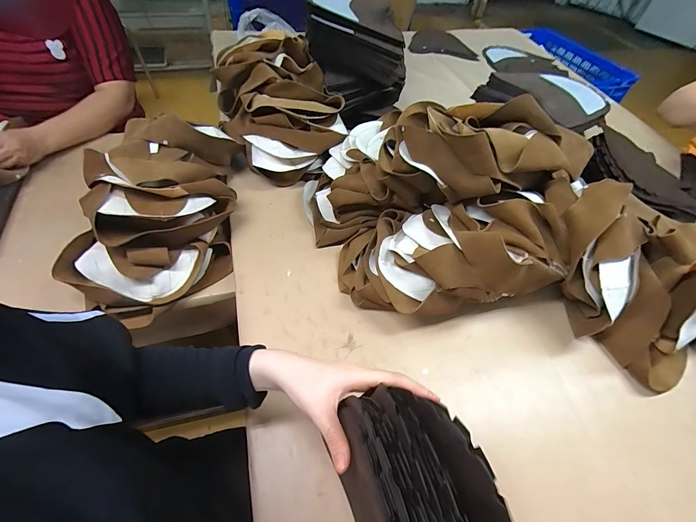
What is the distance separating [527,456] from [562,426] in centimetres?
7.2

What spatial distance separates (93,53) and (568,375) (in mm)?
1127

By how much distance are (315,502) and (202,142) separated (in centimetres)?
57.7

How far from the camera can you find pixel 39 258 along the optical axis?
0.617 meters

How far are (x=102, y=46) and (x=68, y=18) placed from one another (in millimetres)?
68

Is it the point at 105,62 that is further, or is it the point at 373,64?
the point at 105,62

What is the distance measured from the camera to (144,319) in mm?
534

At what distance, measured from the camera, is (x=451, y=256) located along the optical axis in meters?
0.471

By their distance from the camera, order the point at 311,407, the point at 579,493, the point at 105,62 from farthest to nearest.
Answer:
the point at 105,62 > the point at 579,493 > the point at 311,407

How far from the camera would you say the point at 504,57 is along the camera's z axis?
1.139 metres

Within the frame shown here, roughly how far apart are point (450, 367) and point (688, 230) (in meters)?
0.435

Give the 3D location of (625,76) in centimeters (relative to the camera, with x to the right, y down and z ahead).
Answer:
(98.6, -65.6, 120.4)

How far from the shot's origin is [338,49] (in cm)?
69.4

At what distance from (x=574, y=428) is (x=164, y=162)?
0.730 meters

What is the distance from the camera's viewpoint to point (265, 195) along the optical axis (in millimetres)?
669

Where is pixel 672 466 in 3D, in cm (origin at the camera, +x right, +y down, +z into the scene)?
(41.1, 26.1, 43.0)

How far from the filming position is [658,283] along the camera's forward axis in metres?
0.509

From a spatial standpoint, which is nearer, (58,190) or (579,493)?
(579,493)

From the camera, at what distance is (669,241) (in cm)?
49.9

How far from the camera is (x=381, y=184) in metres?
0.567

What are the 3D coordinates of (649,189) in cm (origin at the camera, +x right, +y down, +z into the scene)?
(60.5, -14.4, 68.0)

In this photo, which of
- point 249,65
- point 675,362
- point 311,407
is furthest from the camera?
point 249,65
